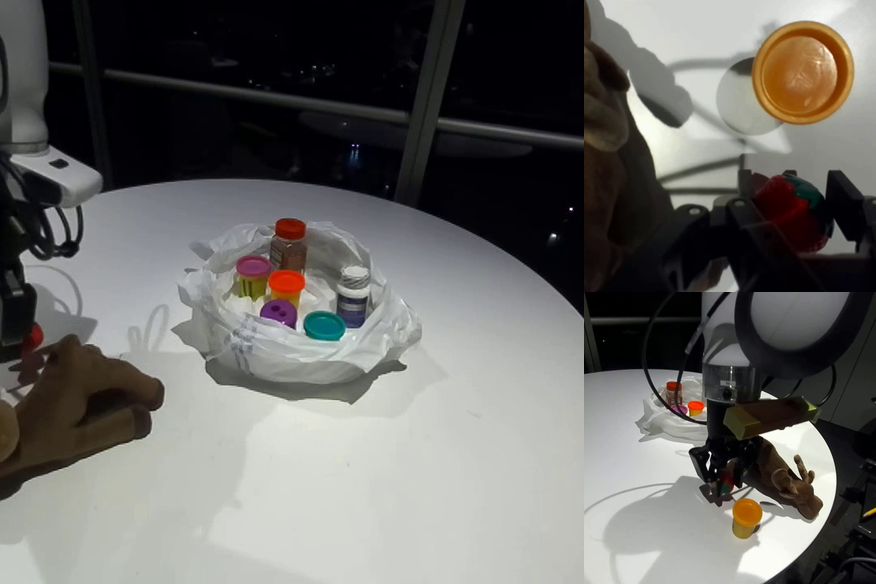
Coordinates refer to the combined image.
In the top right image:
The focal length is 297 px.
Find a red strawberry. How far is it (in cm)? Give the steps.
Position in the image: (784, 207)
Edges: (768, 179), (826, 241)
Span in the image = √((826 - 768)² + (241 - 179)²) = 85 px
Physical span ≈ 4.2 cm
Depth = focal length · physical span / span in the image = 297 · 4.2 / 85 = 14.7 cm
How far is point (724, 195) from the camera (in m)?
0.209
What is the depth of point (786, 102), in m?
0.155
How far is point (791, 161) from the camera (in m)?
0.211
